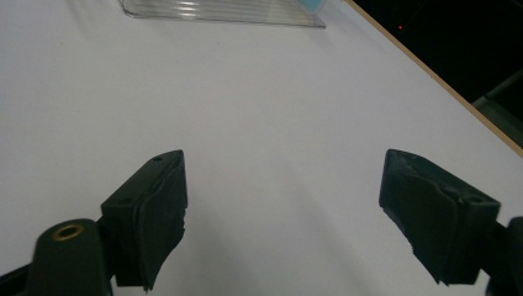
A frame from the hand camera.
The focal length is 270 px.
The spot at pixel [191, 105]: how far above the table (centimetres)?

Its height is 0.0 cm.

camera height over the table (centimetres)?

It's 13.6 cm up.

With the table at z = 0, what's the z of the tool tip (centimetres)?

The drop is 5.3 cm.

